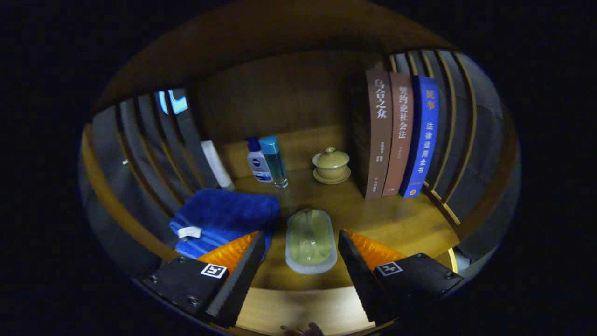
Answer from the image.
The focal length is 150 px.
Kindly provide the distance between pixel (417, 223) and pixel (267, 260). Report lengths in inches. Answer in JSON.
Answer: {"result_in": 10.5}
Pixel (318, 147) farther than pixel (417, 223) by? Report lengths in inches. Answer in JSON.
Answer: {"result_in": 7.4}
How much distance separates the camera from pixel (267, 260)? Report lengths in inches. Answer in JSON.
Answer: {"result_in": 7.8}
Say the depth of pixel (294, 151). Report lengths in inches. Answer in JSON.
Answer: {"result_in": 15.6}
